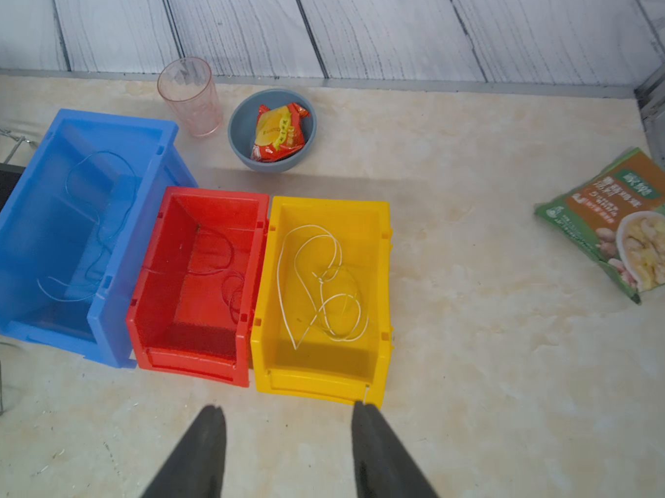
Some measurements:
Question: Operator check: the yellow bin located at (314, 384) left or right of TCP?
Answer: Right

Question: How far left or right of the fingertips is the blue bin located at (49, 332)?
Answer: 25.2 cm to the left

Question: Tell me the along-axis distance from the gripper's tips to the red bin located at (192, 363).
Answer: 17.2 cm

